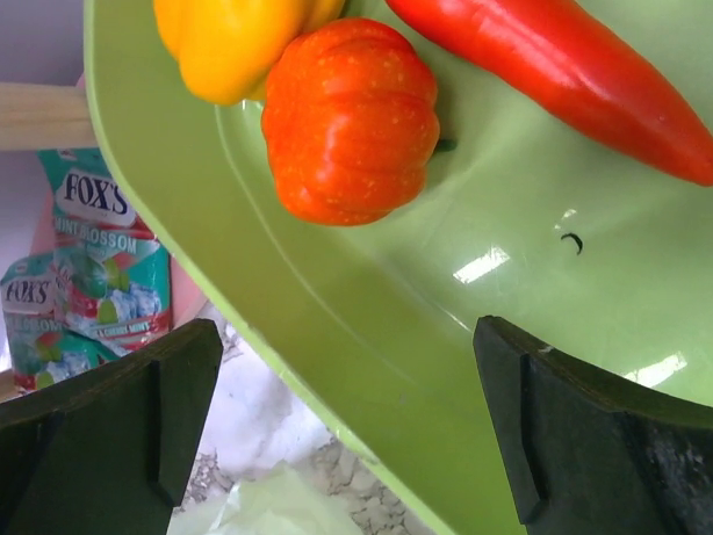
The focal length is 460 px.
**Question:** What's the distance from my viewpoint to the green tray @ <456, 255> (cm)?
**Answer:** ~21.8 centimeters

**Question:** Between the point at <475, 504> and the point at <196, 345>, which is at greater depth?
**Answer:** The point at <475, 504>

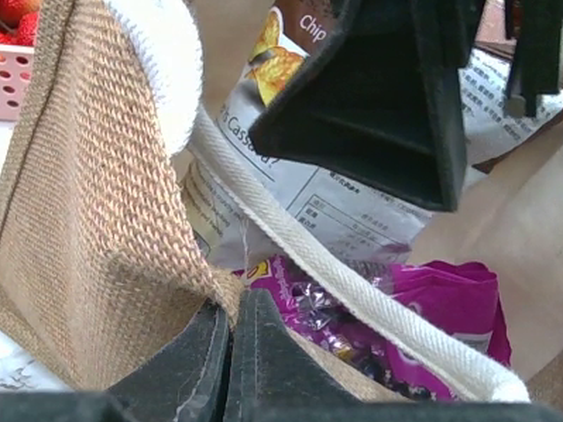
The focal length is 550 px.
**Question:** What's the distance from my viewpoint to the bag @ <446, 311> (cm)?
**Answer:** ~29.7 centimeters

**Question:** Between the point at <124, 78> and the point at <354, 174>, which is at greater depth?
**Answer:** The point at <354, 174>

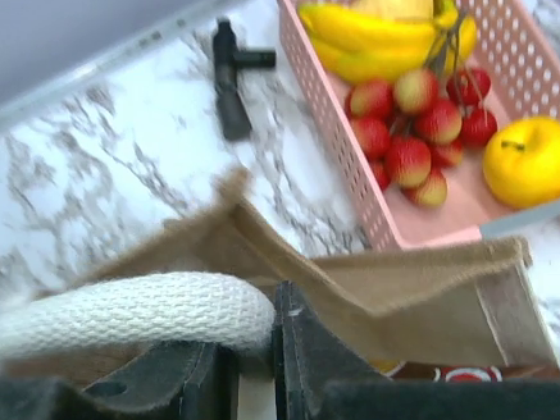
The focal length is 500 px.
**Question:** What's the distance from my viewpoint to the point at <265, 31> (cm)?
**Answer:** ~53.8 centimeters

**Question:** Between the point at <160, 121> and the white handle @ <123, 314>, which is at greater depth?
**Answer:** The point at <160, 121>

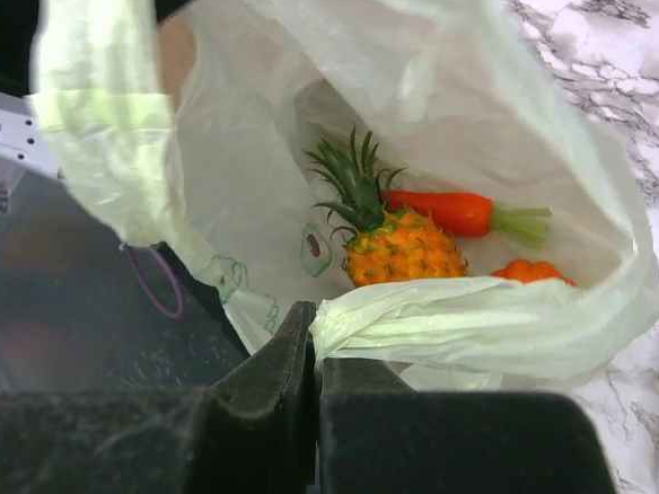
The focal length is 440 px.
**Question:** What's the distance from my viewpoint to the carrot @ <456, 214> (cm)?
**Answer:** ~41.9 centimeters

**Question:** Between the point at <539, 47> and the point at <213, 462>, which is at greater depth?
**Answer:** The point at <539, 47>

